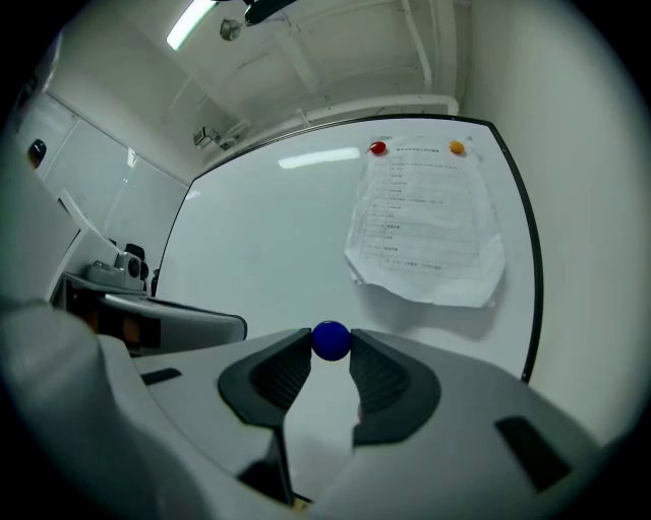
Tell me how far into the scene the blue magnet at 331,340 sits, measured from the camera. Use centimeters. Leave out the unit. 10.5
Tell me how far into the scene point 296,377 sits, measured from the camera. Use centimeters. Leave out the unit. 8.2
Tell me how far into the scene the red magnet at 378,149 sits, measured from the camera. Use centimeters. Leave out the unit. 23.8
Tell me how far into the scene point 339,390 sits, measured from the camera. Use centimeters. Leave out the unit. 16.9
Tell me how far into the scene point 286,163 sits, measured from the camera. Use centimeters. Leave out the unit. 32.2
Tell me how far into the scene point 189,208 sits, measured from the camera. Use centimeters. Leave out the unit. 49.5
